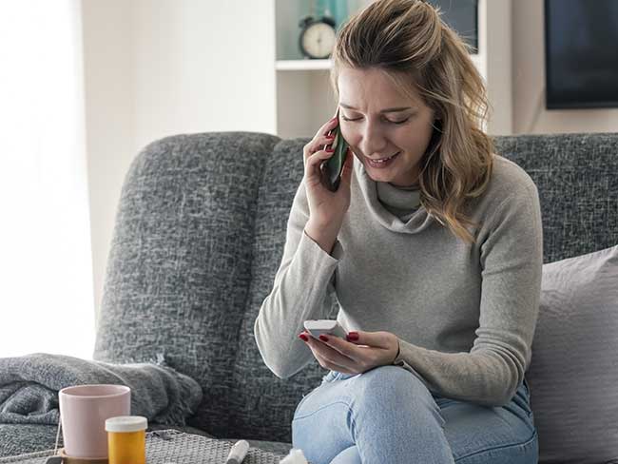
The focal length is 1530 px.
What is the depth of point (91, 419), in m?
1.650
